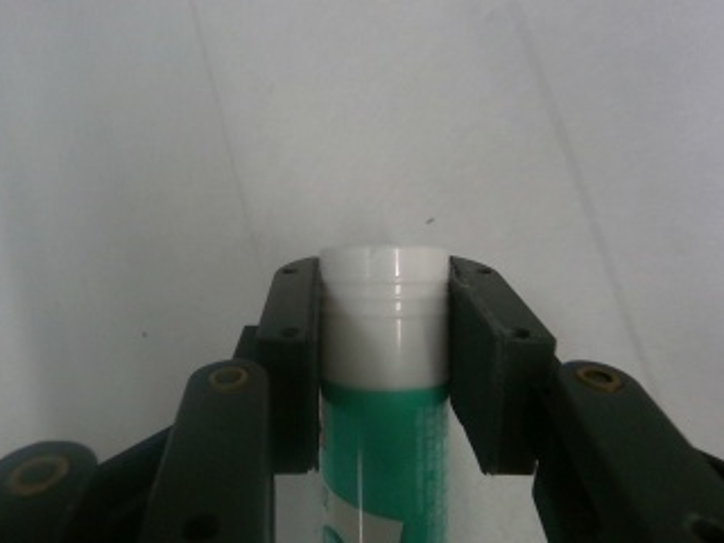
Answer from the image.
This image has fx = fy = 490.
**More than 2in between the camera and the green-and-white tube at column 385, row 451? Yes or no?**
yes

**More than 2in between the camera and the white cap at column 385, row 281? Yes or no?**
yes

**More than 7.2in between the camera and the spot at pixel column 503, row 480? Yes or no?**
no

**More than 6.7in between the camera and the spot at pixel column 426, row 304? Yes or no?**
no

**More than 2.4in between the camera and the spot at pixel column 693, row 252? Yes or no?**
yes

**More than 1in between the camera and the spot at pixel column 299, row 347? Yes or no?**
yes

